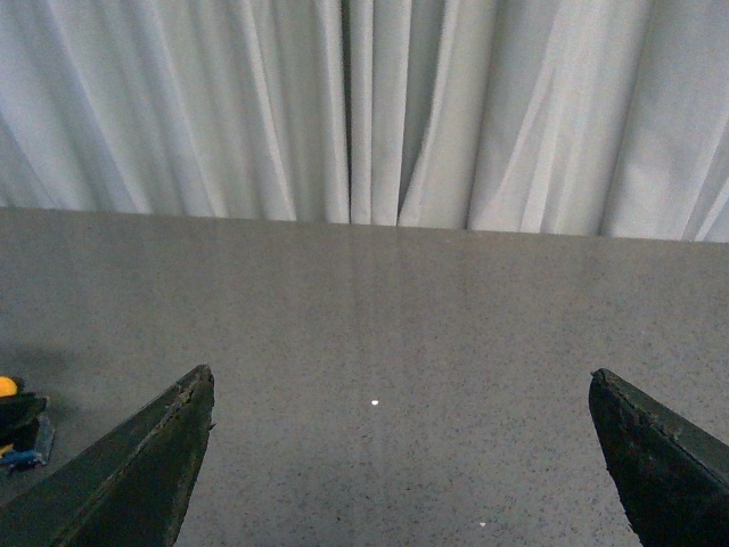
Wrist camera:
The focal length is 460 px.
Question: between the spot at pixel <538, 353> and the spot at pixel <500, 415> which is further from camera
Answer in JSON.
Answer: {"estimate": "spot at pixel <538, 353>"}

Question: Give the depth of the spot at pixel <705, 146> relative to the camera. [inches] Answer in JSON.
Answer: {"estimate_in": 20.3}

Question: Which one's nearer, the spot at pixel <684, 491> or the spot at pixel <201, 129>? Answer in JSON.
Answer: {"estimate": "spot at pixel <684, 491>"}

